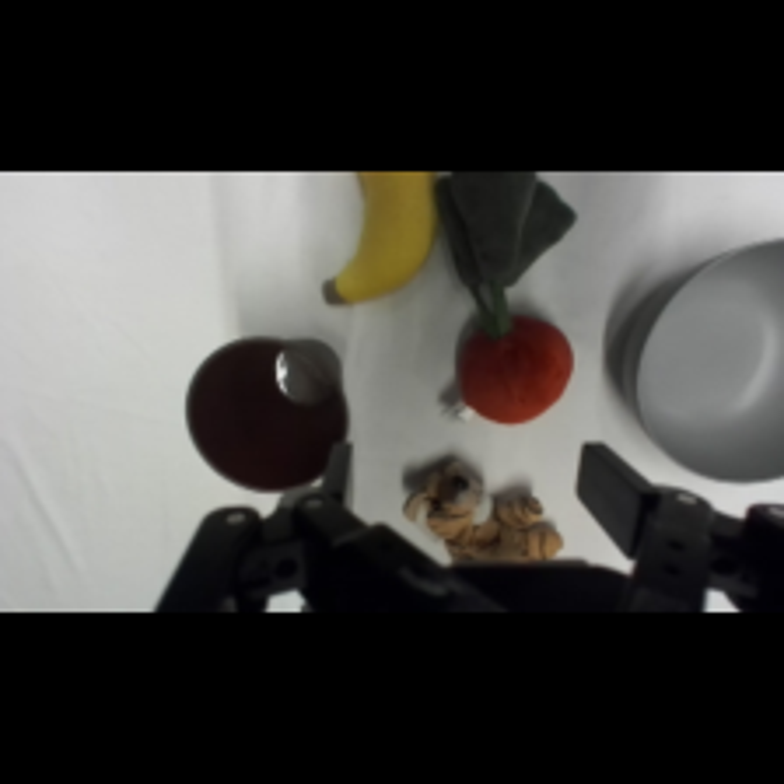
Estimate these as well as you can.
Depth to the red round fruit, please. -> 29.5 centimeters.
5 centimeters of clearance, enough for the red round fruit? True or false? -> False.
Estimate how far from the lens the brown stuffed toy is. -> 35.1 centimeters.
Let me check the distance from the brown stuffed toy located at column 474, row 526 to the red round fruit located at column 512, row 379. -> 13.3 centimeters.
